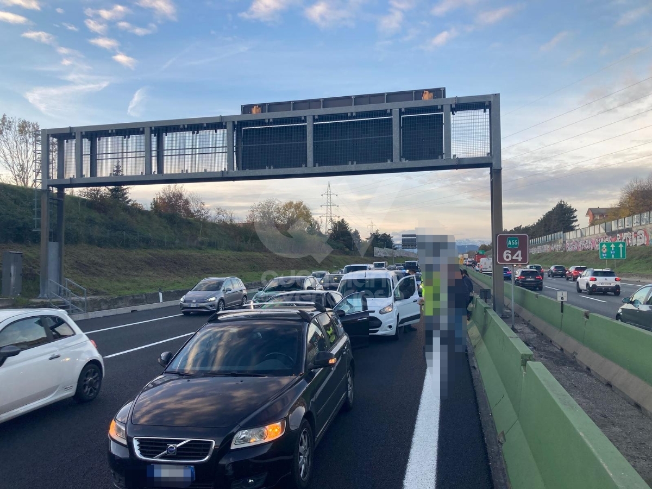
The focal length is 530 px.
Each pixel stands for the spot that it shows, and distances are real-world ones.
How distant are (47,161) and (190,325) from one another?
9778mm

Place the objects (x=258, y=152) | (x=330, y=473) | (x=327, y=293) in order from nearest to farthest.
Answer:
(x=330, y=473) < (x=327, y=293) < (x=258, y=152)

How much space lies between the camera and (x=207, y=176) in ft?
68.4

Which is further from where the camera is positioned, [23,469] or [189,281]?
[189,281]

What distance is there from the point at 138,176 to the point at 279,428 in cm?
1877

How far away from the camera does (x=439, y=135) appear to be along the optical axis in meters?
19.1

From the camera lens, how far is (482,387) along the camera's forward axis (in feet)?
28.9

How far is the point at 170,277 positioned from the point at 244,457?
41.0 metres

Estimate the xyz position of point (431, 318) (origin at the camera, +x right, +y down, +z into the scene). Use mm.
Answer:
(1853, 1291, 9266)

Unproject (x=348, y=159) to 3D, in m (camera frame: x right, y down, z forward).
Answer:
(0.85, -3.21, 19.97)

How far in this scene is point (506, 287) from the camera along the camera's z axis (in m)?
25.0

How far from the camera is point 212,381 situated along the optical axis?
531 centimetres

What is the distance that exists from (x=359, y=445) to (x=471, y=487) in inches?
58.8

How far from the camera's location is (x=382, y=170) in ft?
64.3

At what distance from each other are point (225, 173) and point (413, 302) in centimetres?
947

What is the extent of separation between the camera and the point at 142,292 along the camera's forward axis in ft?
101

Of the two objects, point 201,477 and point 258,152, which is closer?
point 201,477

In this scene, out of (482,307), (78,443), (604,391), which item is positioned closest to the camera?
(78,443)

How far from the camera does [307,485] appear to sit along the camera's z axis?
488 centimetres

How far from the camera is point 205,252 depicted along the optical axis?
56.8m

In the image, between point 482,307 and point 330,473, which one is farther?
point 482,307

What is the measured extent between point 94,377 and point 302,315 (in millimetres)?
3897

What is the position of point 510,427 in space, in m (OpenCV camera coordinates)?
(1.89, 1.88, 5.41)
